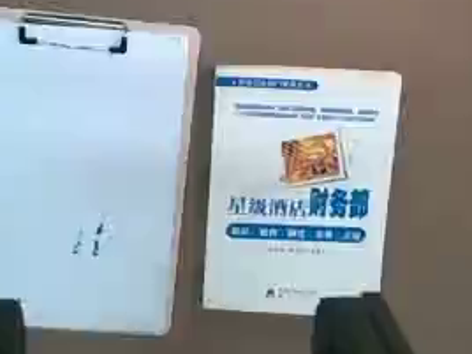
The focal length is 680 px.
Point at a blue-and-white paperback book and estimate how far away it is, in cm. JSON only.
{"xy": [303, 140], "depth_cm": 62.8}
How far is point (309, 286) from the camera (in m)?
0.66
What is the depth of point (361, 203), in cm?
64.3
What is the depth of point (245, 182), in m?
0.64
